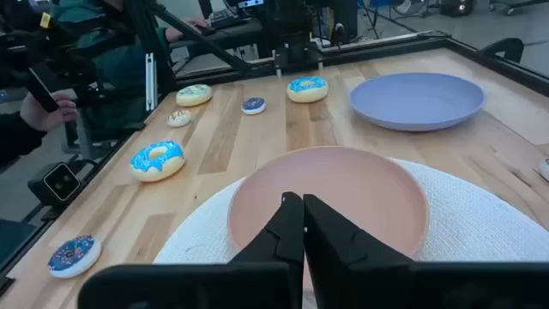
Would it be false to say the mini blue donut at column 254, row 106 is to the left of the cream donut at column 159, row 160 from the camera's view? Answer: yes
In a Ken Burns effect going from the mini blue donut at column 254, row 106 to the cream donut at column 159, row 160, does the view drift left or right? Answer: left
